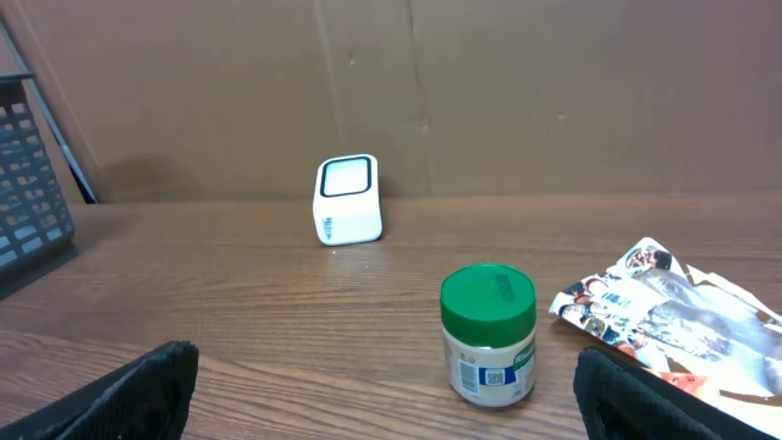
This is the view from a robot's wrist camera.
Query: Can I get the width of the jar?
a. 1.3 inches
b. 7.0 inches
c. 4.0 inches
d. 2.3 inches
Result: d
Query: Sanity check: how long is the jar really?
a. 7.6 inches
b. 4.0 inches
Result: b
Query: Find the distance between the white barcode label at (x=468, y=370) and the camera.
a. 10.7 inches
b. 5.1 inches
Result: a
